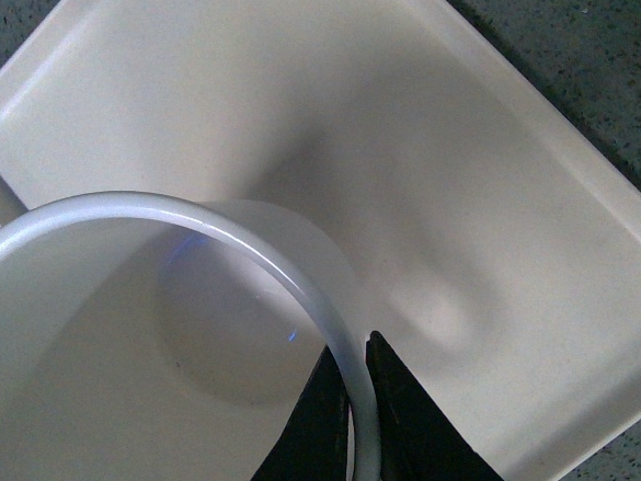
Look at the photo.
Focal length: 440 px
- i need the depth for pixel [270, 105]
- 8.0 in
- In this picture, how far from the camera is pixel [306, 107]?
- 7.9 in
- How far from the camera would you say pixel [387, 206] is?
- 7.7 in
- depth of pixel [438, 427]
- 2.7 in
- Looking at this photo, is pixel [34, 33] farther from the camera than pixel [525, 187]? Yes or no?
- yes
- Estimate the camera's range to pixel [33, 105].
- 8.7 in
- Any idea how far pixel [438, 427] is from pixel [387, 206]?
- 5.3 in
